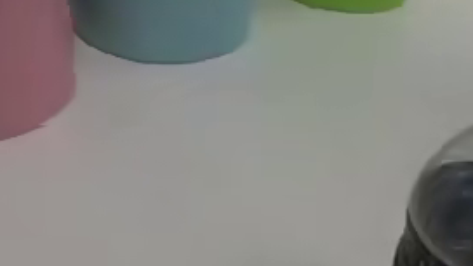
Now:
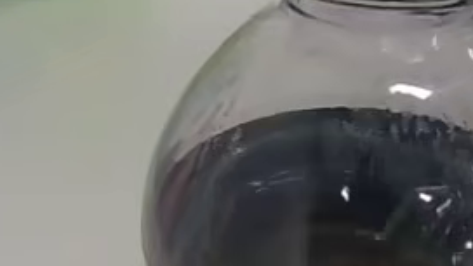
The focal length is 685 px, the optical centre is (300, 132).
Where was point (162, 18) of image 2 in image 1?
[412, 51]
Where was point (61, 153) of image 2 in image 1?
[323, 134]
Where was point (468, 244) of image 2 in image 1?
out of view
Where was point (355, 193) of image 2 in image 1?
out of view
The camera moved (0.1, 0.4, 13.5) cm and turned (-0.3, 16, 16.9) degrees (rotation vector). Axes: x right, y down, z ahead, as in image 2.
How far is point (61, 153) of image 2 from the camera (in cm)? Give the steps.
In image 1: (323, 134)
Lens distortion: small
With the camera's turn undone = (323, 134) rotated by (0.3, -16, -16.9) degrees = (130, 152)
Shift in x = 130 - 61 = 69 px
Pixels from centre = 130 - 300 = -170 px
Depth = (focal length · move right - pixels from centre · move ahead) / shift = (685 · 0.1 - (-170) · 13.5) / 69 = (68.5 - (-2295)) / 69 = 2363.5 / 69 = 34.3 cm
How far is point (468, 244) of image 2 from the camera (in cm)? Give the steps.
In image 1: out of view, so can't triangulate
Estimated depth ≈ 8.4 cm
